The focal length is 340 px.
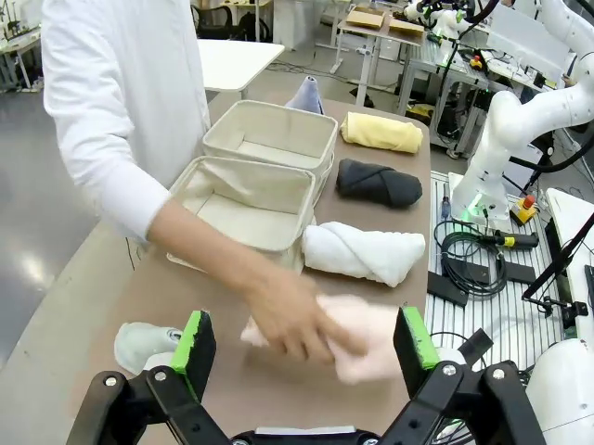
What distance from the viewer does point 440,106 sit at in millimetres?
2386

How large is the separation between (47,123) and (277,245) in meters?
3.36

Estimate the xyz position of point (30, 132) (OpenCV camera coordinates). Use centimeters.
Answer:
(-273.2, -97.3, 258.2)

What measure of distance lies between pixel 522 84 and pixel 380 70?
2.16 m

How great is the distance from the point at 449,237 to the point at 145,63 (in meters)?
0.92

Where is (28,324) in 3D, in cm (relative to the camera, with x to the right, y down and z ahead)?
(-146.9, 54.0, 136.7)

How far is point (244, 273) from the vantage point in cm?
42.9

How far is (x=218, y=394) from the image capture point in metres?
0.51

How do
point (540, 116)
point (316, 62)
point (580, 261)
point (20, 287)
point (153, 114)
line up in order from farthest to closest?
1. point (316, 62)
2. point (20, 287)
3. point (580, 261)
4. point (540, 116)
5. point (153, 114)

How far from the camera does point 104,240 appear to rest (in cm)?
176.8

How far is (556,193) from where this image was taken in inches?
40.48

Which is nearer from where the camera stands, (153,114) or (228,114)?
(153,114)

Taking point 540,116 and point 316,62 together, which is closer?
point 540,116

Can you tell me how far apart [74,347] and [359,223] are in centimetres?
148.7

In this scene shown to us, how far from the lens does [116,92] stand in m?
0.44

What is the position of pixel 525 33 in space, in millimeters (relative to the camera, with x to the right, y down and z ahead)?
(1574, -1322, 1635)

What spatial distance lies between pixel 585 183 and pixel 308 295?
3639mm

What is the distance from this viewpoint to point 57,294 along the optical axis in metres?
1.51

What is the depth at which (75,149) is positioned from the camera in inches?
15.80

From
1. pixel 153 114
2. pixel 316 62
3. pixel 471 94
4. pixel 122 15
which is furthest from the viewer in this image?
pixel 316 62

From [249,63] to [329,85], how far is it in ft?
6.92

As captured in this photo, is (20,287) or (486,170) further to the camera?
(20,287)

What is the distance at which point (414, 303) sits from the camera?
2.108 ft
